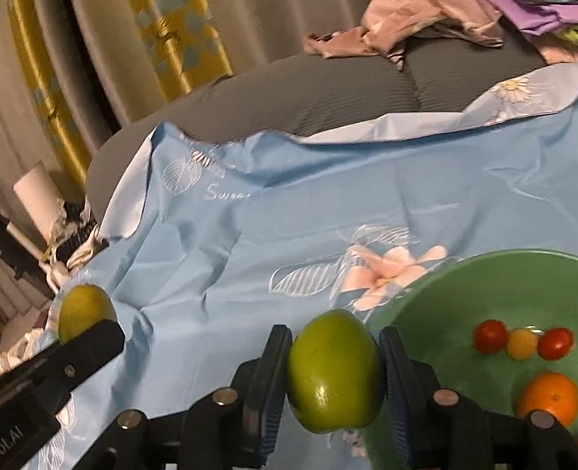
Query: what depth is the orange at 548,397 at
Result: By my estimate, the orange at 548,397 is 5 inches from the camera.
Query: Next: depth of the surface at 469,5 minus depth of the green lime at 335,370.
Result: The range offset of the surface at 469,5 beyond the green lime at 335,370 is 11 inches.
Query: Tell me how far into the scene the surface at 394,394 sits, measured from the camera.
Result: Seen from the camera, the surface at 394,394 lies at a depth of 3 inches.
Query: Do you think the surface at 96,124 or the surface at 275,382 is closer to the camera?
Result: From the camera's viewpoint, the closer of the surface at 96,124 and the surface at 275,382 is the surface at 275,382.
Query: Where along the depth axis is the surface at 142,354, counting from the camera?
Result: In this image, the depth of the surface at 142,354 is roughly 14 inches.
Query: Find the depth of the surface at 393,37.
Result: The depth at the surface at 393,37 is 19 inches.
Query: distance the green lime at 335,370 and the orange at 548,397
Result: The green lime at 335,370 and the orange at 548,397 sit about 6 inches from each other.
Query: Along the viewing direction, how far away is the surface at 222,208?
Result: The distance between the lens and the surface at 222,208 is 23 inches.
